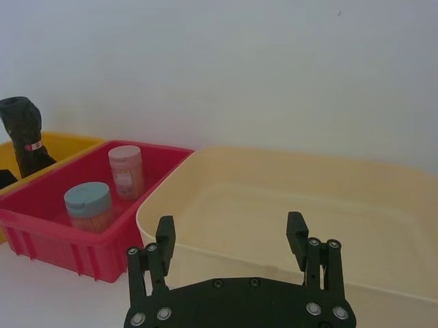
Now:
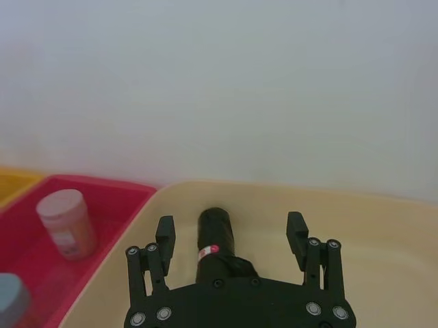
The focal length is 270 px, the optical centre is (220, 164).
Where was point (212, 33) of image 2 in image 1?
[247, 31]
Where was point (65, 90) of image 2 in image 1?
[132, 73]
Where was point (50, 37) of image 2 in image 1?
[129, 33]
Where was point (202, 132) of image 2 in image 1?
[233, 107]
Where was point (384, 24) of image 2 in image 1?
[368, 26]
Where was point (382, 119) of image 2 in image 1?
[369, 96]
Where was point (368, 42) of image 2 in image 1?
[357, 39]
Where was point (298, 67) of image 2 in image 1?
[307, 57]
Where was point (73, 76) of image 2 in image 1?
[140, 61]
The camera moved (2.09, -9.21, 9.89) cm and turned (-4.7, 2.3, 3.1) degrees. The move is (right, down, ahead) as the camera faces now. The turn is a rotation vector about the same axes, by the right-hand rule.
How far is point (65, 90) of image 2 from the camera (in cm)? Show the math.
Same point in image 1: (132, 73)
Lens distortion: small
Without the rotation = (132, 73) rotated by (4.7, -2.3, -3.1) degrees = (111, 52)
Parallax in x = 111 - 65 = 46 px
Pixels from centre = 111 - 220 = -109 px
Depth = (focal length * move right - pixels from centre * move ahead) / parallax = (270 * 2.09 - (-109) * 9.89) / 46 = (564.3 - (-1078.01)) / 46 = 1642.31 / 46 = 35.7 cm
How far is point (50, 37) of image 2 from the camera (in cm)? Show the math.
Same point in image 1: (129, 33)
Lens distortion: small
Without the rotation = (129, 33) rotated by (4.7, -2.3, -3.1) degrees = (104, 8)
Parallax in x = 104 - 50 = 54 px
Pixels from centre = 104 - 220 = -116 px
Depth = (focal length * move right - pixels from centre * move ahead) / parallax = (270 * 2.09 - (-116) * 9.89) / 54 = (564.3 - (-1147.24)) / 54 = 1711.54 / 54 = 31.7 cm
